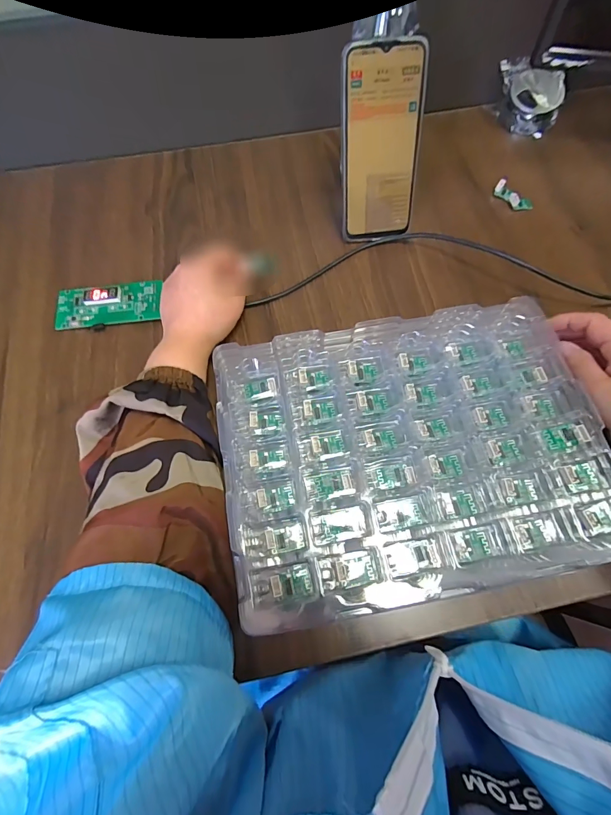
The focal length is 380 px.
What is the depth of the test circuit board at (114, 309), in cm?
38.7
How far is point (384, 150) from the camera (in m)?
0.376
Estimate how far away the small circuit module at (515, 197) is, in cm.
45.1
